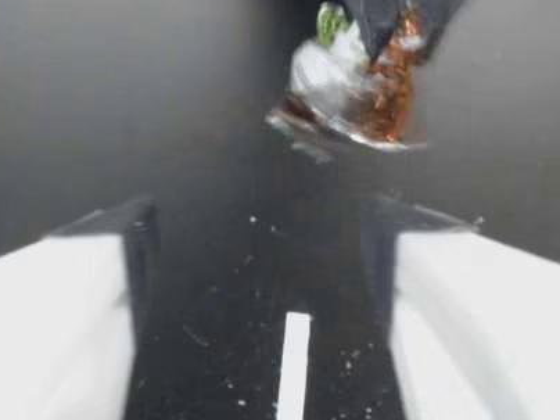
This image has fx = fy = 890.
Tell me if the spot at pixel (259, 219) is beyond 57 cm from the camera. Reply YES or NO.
NO
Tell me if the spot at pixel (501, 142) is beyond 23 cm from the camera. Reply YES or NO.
YES
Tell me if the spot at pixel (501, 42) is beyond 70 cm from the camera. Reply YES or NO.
NO
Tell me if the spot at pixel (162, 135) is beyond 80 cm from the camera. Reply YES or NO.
NO
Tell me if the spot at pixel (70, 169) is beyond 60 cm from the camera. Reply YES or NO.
NO
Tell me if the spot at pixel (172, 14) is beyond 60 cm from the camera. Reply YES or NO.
NO
